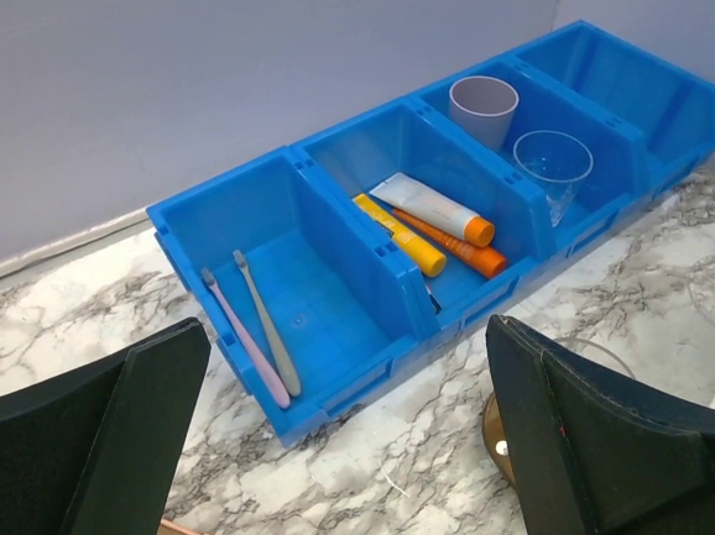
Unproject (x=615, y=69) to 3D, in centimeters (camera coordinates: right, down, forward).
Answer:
(34.1, -26.1, 62.7)

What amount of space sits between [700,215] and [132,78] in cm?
66.8

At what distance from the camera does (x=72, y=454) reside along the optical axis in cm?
8.2

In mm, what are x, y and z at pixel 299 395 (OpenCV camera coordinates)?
(-53, 119, 448)

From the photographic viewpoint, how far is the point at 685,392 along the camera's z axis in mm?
441

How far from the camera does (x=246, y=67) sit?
0.562 meters

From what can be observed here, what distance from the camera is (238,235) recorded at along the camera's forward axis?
1.725 ft

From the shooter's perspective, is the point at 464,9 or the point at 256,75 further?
the point at 464,9

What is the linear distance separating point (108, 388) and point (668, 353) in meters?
0.518

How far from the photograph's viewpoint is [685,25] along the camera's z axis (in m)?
0.618

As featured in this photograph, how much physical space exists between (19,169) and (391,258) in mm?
406

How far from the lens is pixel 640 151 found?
1.633 ft

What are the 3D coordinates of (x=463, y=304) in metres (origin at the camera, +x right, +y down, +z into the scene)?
(0.097, 0.034, 0.445)

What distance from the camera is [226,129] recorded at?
1.979 ft

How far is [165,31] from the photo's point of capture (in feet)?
1.616

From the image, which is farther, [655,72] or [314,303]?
[655,72]

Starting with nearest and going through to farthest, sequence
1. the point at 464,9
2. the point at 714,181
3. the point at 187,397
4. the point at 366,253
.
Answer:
the point at 187,397 < the point at 366,253 < the point at 714,181 < the point at 464,9

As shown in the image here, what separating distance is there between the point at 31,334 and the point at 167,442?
0.483 m

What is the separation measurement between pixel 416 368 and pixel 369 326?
0.207 feet

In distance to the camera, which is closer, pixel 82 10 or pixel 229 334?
pixel 229 334

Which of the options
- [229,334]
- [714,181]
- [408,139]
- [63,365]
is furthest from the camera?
[714,181]

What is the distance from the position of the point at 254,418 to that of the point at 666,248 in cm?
48.6

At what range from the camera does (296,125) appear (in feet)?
2.147
